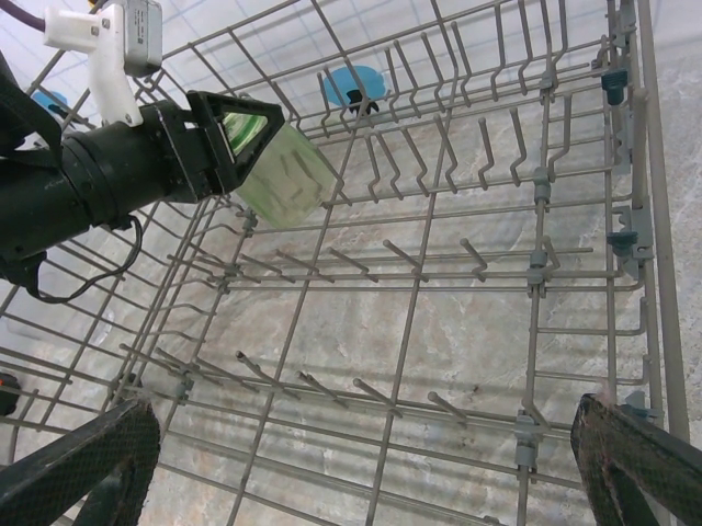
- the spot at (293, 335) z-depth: 0.414 metres.
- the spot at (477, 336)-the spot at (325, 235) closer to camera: The spot at (477, 336).
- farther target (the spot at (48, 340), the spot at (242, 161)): The spot at (48, 340).
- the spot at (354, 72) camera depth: 0.508 metres.
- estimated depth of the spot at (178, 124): 0.263 metres.
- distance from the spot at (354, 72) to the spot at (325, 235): 0.204 metres.
